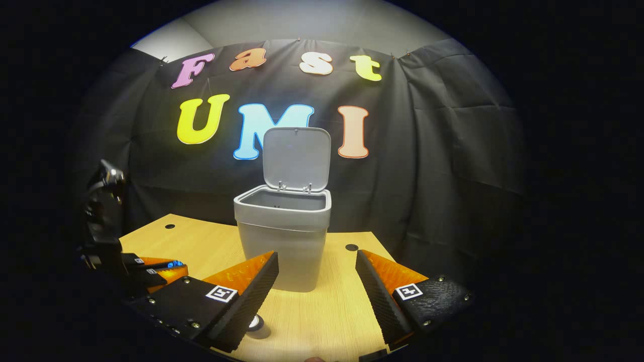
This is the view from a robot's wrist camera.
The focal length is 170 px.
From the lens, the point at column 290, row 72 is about 0.633 meters away.
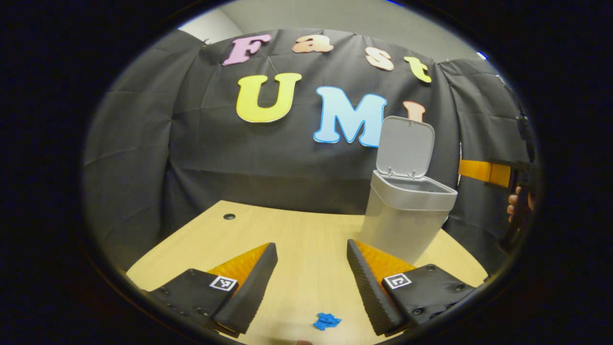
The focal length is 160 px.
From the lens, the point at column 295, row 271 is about 0.371 meters away.
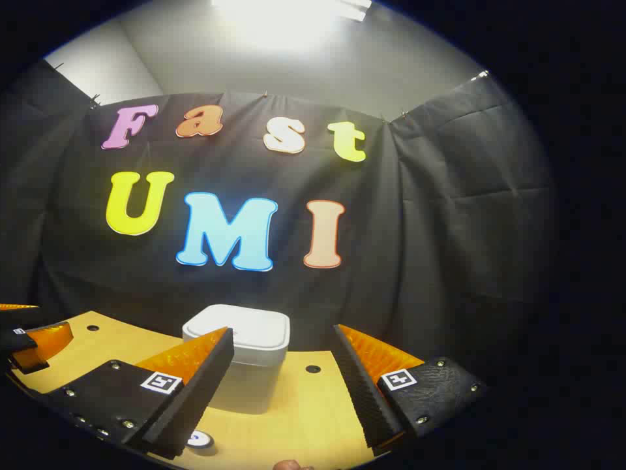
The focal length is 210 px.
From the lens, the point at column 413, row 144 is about 0.886 meters away.
